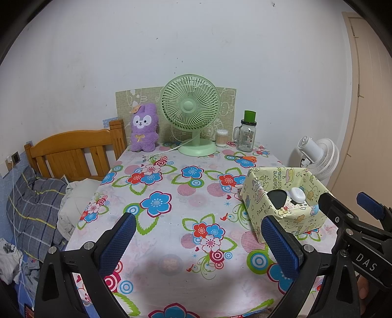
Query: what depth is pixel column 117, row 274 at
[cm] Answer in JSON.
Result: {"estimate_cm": 19.9}
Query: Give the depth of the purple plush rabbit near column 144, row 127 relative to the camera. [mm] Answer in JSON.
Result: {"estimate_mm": 605}
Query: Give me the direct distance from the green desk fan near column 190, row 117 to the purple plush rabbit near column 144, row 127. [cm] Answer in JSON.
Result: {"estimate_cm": 23.2}
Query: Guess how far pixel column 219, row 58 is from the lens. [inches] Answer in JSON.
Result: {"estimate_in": 21.9}
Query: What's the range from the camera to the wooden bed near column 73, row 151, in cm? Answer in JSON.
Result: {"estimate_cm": 66.2}
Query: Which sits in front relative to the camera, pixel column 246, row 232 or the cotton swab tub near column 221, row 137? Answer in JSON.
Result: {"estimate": "pixel column 246, row 232"}
